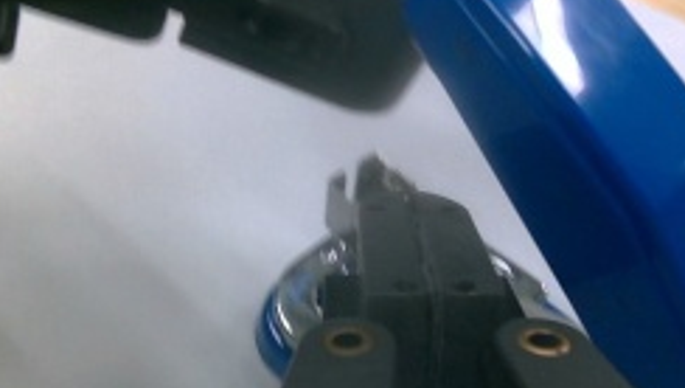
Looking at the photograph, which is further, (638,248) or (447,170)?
(447,170)

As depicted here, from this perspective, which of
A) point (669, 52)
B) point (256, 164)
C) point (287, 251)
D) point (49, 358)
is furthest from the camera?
point (669, 52)

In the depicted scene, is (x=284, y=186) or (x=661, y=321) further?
(x=284, y=186)

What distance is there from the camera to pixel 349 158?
19.4 centimetres

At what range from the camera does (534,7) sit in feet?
0.280

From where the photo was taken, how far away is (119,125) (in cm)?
20.2

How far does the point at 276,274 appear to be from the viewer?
0.162 meters

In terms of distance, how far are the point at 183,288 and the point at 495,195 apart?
0.094 m

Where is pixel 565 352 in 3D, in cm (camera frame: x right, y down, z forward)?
(2.0, 1.4, 5.5)

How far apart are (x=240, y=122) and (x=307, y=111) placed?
0.91 inches

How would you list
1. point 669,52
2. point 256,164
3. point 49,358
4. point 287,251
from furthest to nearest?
point 669,52
point 256,164
point 287,251
point 49,358

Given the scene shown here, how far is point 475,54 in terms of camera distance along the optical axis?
0.281ft

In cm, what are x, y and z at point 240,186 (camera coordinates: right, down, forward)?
(-3.1, -0.2, 18.4)

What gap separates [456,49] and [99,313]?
0.113 m

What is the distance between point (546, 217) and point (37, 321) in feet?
0.414

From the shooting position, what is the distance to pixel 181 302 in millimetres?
156

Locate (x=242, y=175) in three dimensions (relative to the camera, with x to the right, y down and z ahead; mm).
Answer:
(-30, -6, 187)

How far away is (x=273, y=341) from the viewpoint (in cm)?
14.0

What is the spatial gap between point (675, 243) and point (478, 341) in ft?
0.117

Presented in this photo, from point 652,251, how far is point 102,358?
0.121m

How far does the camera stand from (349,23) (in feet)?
0.304

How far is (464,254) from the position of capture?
0.071 meters
